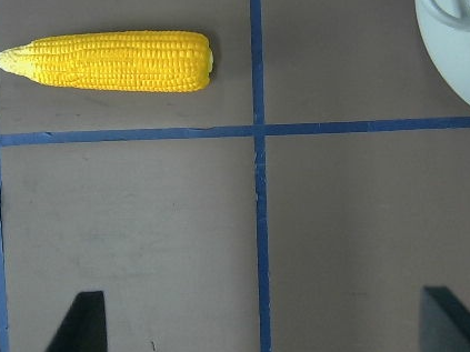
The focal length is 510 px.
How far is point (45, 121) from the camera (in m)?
0.47
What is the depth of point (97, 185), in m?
0.47
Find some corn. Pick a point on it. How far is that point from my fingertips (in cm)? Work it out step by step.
Where the fingertips would meet: at (258, 300), depth ≈ 16.0 cm
Corn: at (140, 61), depth ≈ 41.7 cm
Ahead = object depth - fingertip depth = 41.7 - 16.0 = 25.7 cm
Right of the fingertips ≈ -7.7 cm
Down from the fingertips ≈ -10.1 cm
Distance = √(ahead² + right² + down²) = √(25.7² + (-7.7)² + (-10.1)²) = 28.7 cm
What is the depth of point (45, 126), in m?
0.47
